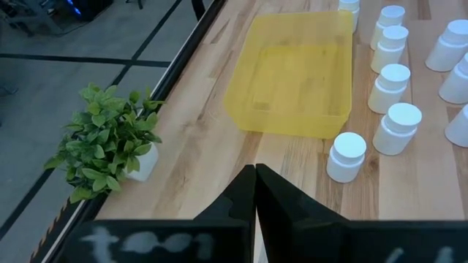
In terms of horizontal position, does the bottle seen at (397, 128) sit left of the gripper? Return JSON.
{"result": false}
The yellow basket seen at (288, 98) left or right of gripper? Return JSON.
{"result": "right"}
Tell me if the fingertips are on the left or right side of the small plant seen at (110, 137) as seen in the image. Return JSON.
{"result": "right"}
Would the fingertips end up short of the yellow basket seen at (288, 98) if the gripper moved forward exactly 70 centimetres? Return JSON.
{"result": false}
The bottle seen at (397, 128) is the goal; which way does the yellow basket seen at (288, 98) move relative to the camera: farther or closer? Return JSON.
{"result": "closer"}
